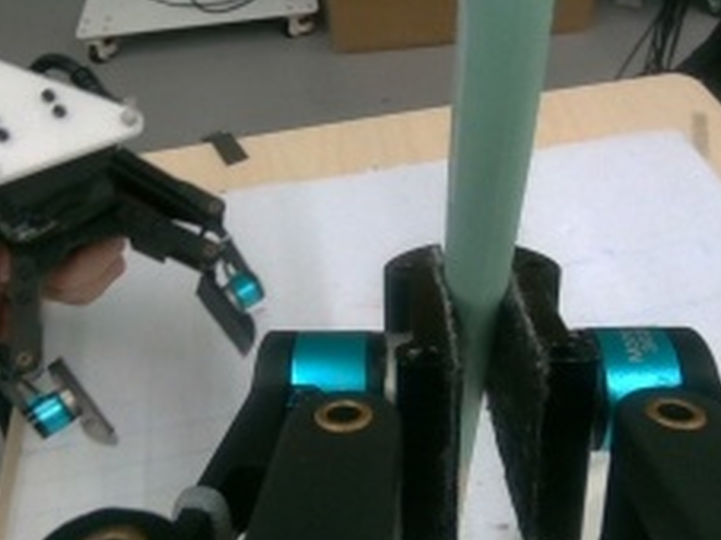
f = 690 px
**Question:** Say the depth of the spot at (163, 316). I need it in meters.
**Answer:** 0.468 meters

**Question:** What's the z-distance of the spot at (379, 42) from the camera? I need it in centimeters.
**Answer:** 190.5 centimeters

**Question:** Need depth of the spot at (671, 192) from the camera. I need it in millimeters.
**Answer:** 517 millimeters

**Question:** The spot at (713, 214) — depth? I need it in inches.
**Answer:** 19.6 inches

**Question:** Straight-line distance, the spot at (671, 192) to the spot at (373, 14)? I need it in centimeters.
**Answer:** 148.4 centimeters

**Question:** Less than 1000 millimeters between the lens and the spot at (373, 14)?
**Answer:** no

